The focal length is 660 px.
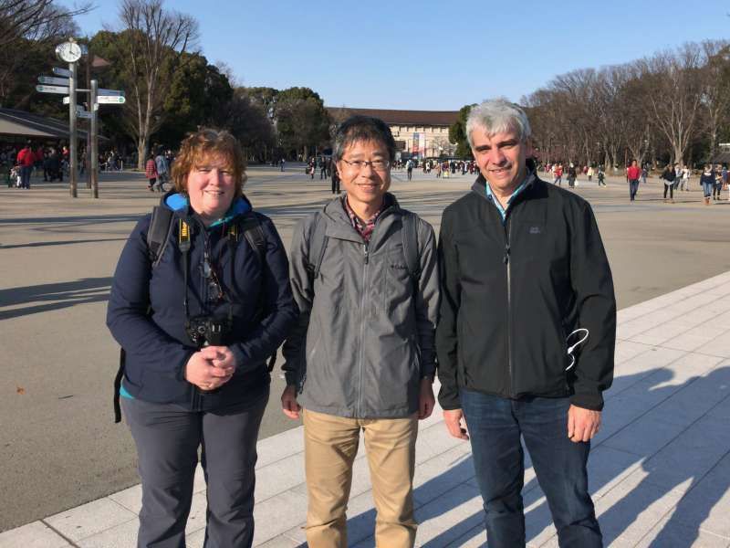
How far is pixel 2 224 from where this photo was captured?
14.3 metres

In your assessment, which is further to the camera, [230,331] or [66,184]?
[66,184]

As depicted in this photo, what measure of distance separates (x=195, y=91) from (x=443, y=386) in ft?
187

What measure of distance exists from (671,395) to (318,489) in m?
3.56

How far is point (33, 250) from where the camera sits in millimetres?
10859

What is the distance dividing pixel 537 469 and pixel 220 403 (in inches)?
44.2

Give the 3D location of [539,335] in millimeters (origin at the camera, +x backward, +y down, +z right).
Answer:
(-2180, 202, 574)

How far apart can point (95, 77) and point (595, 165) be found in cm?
5185

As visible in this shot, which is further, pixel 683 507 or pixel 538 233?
pixel 683 507

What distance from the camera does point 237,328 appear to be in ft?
7.39

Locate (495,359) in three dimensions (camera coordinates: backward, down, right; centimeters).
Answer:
(-224, 29, 44)

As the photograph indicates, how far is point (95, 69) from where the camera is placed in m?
39.8

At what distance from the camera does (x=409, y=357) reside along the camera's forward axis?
2.34 m

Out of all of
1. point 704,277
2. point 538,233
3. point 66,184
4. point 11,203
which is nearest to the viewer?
point 538,233

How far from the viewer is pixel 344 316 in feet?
7.59

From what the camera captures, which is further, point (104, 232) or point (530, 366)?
point (104, 232)

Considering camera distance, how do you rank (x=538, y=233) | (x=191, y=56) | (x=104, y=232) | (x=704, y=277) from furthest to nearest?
(x=191, y=56) → (x=104, y=232) → (x=704, y=277) → (x=538, y=233)

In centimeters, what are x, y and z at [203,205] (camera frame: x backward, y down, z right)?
(-222, -23, -54)

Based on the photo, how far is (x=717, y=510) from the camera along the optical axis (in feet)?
10.7

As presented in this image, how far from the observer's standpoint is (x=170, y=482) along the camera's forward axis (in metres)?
2.27

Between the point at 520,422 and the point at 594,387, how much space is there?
0.96 feet

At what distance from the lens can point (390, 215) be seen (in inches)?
91.4

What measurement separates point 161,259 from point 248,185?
31627 mm
